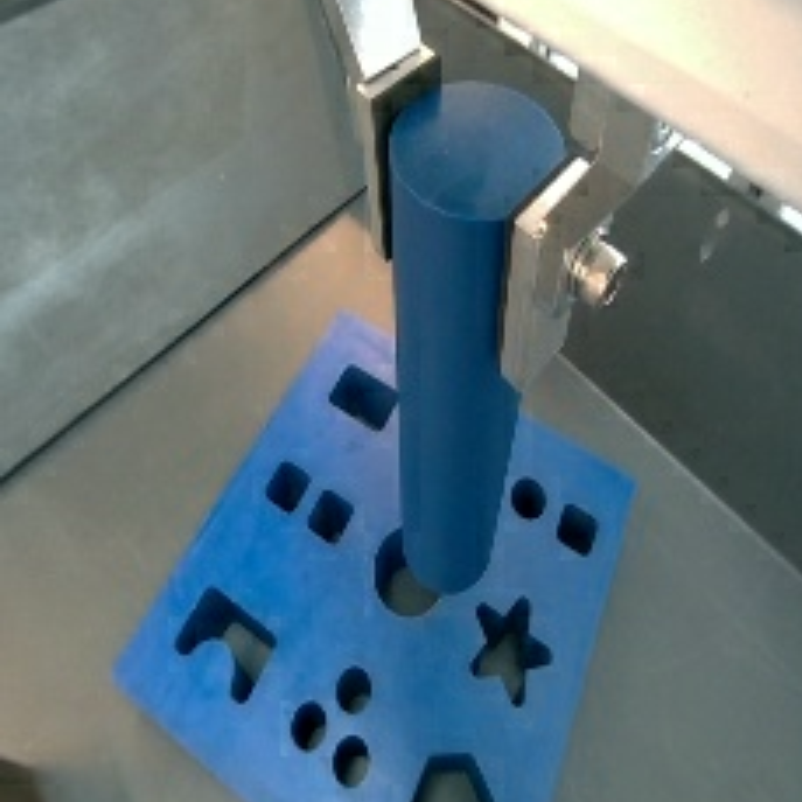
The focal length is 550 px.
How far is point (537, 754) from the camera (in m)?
0.28
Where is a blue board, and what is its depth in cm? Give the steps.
Position in the image: (278, 653)
Edges: (215, 513), (570, 725)
Size in pixels = sqrt((570 - 215)**2 + (725 - 513)**2) = 413 px
Real size ~ 22.6 cm
Depth = focal length * real size / size in pixels = 550 * 22.6 / 413 = 30.1 cm
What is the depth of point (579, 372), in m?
0.45
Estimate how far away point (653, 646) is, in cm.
35.8
